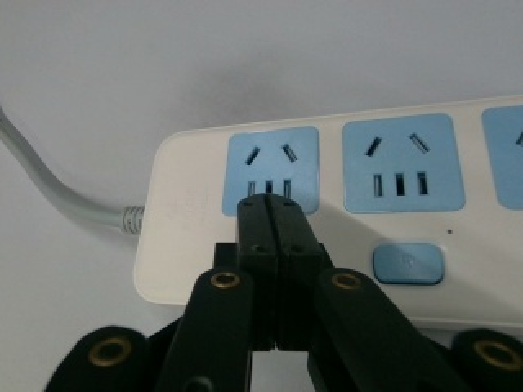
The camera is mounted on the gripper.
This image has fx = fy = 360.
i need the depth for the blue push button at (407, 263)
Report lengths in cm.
About 10.1 cm

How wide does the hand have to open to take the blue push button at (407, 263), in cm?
About 1.1 cm

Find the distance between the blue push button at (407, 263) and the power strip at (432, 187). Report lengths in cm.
About 2.5 cm

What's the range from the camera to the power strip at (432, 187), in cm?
About 10.7 cm

